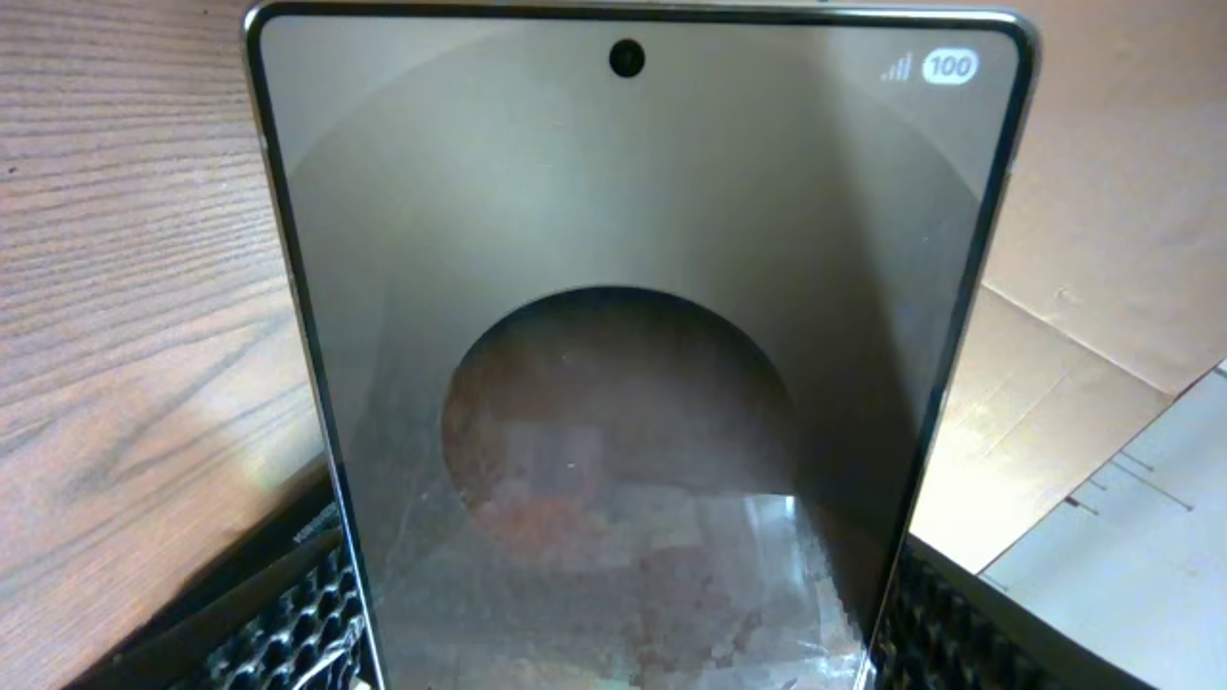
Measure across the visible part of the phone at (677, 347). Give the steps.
Physical size ~ 7.5 cm
Endpoints: (306, 344), (956, 350)
Apparent size = sqrt((956 - 306)**2 + (350 - 344)**2) = 650 px
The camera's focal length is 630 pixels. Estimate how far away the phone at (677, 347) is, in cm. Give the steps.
Distance = focal length * physical size / apparent size = 630 * 7.5 / 650 = 7.3 cm
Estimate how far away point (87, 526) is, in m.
0.251
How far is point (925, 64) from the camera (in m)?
0.060
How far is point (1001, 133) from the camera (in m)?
0.062
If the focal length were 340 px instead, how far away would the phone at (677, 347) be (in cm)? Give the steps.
Distance = focal length * physical size / apparent size = 340 * 7.5 / 650 = 3.9 cm
